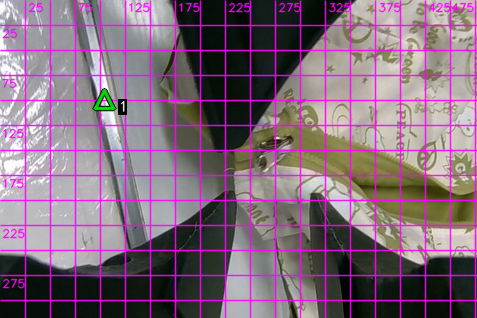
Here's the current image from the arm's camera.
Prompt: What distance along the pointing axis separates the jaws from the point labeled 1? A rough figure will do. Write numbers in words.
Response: seven centimetres

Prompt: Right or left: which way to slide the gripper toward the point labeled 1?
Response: left

